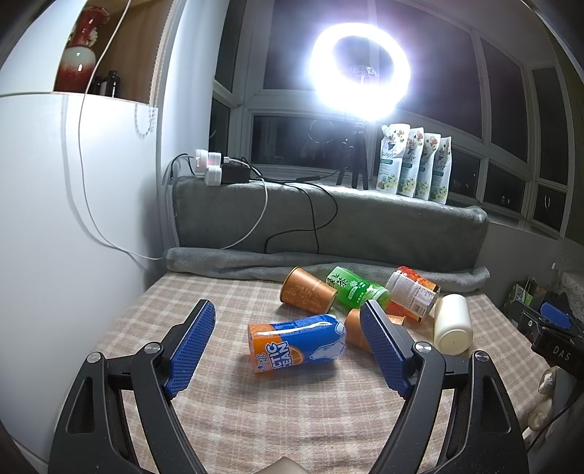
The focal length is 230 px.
**Question:** Distance of the labelled jar seen at x=414, y=292 from the lens, in mm? Digits only.
**Answer:** 345

**Question:** Distance of the green bottle seen at x=356, y=286 from the lens, in mm? Digits only.
**Answer:** 380

**Question:** Distance of the checked tablecloth seen at x=292, y=412 from the lens, in mm? Digits only.
**Answer:** 205

**Question:** Distance of the blue-and-orange can seen at x=298, y=343 from the lens, in mm? Digits only.
**Answer:** 251

**Question:** Distance of the smooth white cup seen at x=453, y=325 from the lens, in mm? Digits only.
**Answer:** 258

**Question:** Distance of the spot at pixel x=335, y=302 from the lens, in mm? Digits only.
**Answer:** 425

**Question:** Distance of the spot at pixel x=295, y=381 from the lens, in mm? Digits only.
**Answer:** 249

**Question:** Is the spot at pixel x=353, y=213 nearer to the camera than the spot at pixel x=98, y=221, or the other way round?
**Answer:** spot at pixel x=98, y=221

